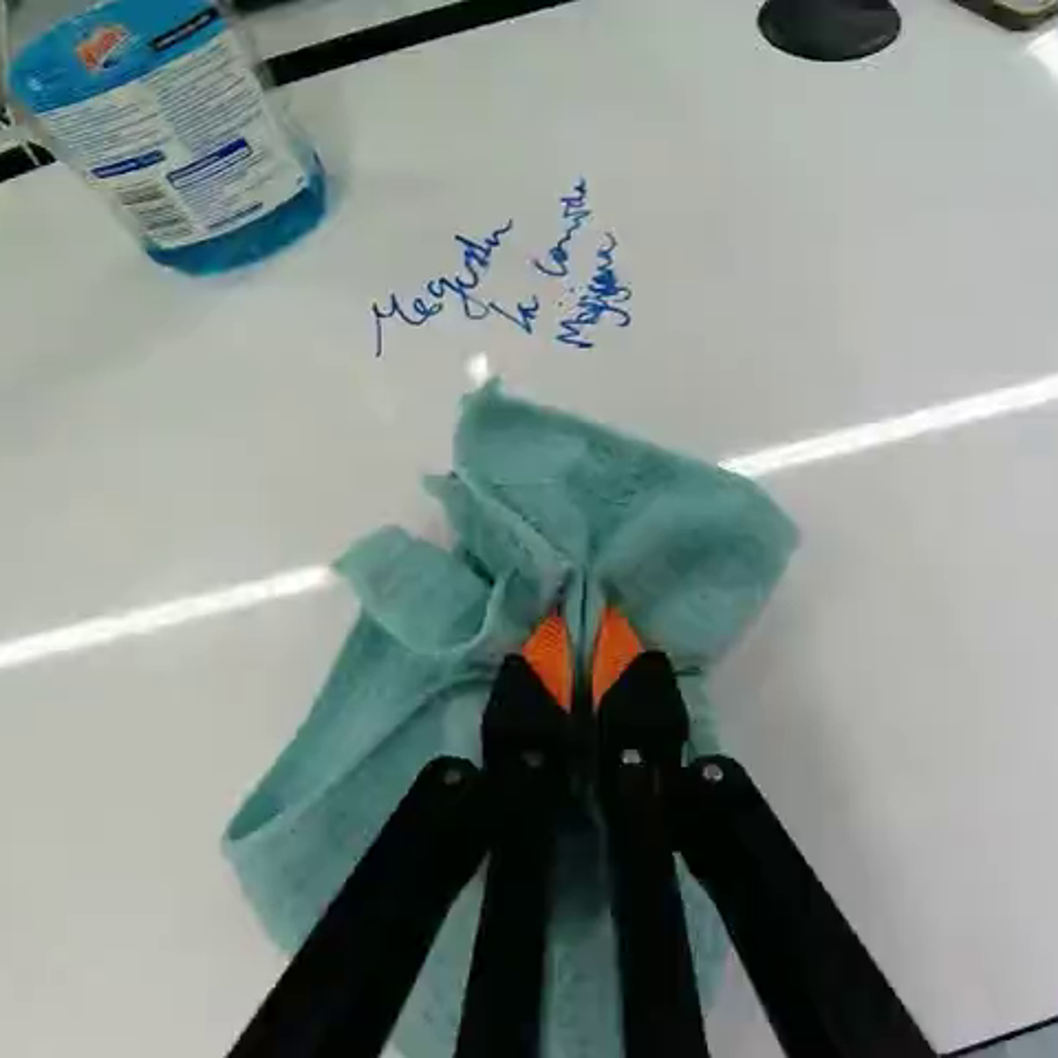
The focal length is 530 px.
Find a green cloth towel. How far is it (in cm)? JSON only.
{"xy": [569, 512], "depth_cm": 16.2}
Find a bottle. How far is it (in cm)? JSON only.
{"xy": [144, 93], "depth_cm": 22.6}
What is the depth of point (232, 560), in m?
0.244
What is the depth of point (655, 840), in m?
0.107
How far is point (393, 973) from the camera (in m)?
0.096
